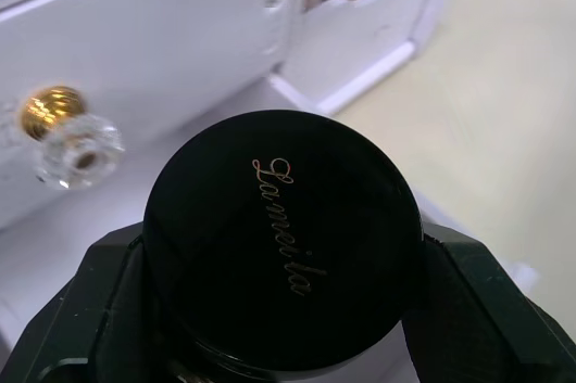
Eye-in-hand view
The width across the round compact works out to 5.0 centimeters.
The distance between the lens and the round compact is 7.7 centimeters.
